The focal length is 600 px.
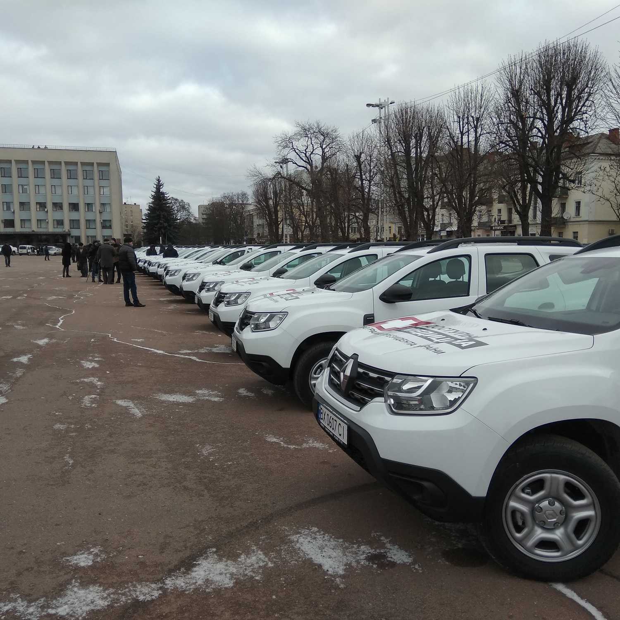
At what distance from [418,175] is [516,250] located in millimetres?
28910

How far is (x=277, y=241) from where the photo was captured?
68.9 m

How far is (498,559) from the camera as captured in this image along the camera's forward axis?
3020mm

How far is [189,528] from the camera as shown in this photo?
366 centimetres

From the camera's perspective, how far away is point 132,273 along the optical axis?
15867mm

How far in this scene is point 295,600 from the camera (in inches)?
114

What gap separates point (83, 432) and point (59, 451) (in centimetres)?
50

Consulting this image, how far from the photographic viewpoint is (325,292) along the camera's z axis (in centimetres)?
676

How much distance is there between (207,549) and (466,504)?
4.86ft

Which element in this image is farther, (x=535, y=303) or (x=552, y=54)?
(x=552, y=54)

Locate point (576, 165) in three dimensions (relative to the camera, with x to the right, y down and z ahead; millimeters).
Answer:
(12319, -6661, 27875)

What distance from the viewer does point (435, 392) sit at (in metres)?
3.00

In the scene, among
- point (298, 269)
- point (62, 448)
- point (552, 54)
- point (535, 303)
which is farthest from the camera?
point (552, 54)

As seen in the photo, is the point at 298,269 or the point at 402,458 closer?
the point at 402,458

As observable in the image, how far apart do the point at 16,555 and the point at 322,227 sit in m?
46.1

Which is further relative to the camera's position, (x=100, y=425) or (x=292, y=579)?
(x=100, y=425)

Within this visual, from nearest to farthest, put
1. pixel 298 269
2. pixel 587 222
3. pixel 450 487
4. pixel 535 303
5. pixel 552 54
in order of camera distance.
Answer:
pixel 450 487 → pixel 535 303 → pixel 298 269 → pixel 552 54 → pixel 587 222

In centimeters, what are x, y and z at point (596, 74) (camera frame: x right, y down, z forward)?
(1179, -971, 2483)

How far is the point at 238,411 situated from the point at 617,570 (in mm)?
3826

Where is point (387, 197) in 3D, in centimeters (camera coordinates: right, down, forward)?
(489, -705, 3784)

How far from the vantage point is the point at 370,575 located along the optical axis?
312 cm

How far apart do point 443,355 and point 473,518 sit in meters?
0.81

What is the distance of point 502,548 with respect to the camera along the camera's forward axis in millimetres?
2979
